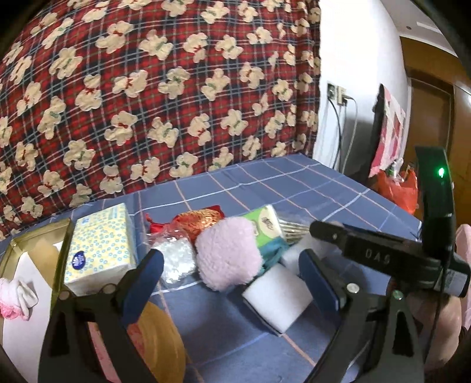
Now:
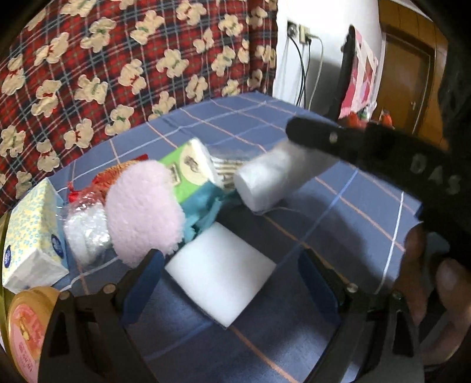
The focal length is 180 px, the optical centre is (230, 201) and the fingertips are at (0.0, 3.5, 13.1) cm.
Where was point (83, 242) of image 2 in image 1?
[170, 266]
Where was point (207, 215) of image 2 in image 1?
[273, 258]
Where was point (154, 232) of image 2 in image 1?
[243, 266]
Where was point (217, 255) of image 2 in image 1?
[279, 285]
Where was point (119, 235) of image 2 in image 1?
[210, 265]
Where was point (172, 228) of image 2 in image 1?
[256, 264]
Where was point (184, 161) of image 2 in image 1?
[262, 220]
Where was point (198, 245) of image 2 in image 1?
[269, 277]
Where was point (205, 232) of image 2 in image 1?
[270, 269]
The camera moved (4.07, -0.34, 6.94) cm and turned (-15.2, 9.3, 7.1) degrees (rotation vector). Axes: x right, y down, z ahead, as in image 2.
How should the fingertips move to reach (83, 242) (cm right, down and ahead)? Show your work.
Match in image 1: (170, 266)
Lens distortion: too large to triangulate
Depth by eye: about 12.1 cm
Right of the camera: about -13.4 cm
Down from the camera: about 3.7 cm
From the fingertips = (right, down, depth) - fingertips = (-13.4, 3.7, 12.1) - (0.0, 3.5, 13.1) = (-13.4, 0.2, -1.0) cm
Between the fingers? no
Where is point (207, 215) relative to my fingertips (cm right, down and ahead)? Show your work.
Match in image 1: (273, 258)
Lens distortion: too large to triangulate
Depth by eye: about 13.4 cm
Right of the camera = (x - centre x) * depth / focal length = (207 - 230) * 13.4 / 180 = -1.7 cm
Down from the camera = (y - centre y) * depth / focal length = (215 - 201) * 13.4 / 180 = 1.0 cm
From the fingertips = (right, down, depth) - fingertips = (-1.7, 1.0, 13.4) - (0.0, 3.5, 13.1) = (-1.7, -2.5, 0.3) cm
Between the fingers? no
